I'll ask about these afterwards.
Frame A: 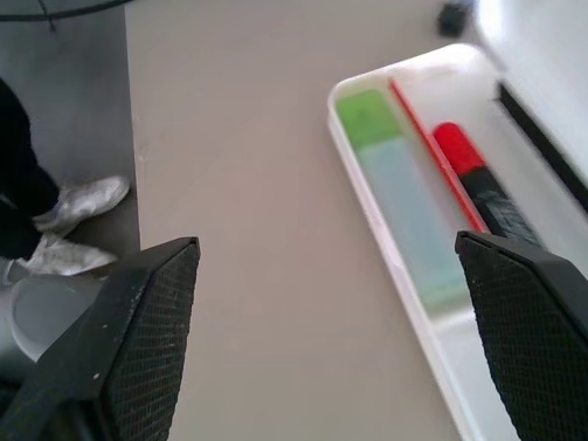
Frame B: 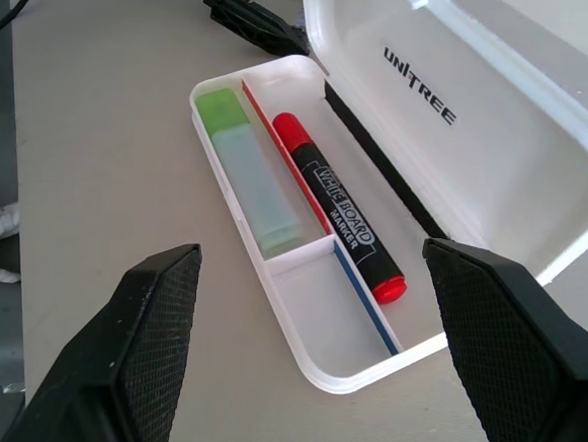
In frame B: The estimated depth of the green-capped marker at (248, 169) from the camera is 217 millimetres.
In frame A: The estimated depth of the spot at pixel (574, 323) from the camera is 65 millimetres.
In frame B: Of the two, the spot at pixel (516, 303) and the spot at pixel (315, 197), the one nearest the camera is the spot at pixel (516, 303).
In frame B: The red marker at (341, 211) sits 198 millimetres from the camera.
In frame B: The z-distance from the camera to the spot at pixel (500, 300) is 71 millimetres.
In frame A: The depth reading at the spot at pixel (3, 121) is 874 millimetres.
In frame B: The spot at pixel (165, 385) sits 73 millimetres from the camera.
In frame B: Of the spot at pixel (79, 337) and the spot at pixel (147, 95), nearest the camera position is the spot at pixel (79, 337).
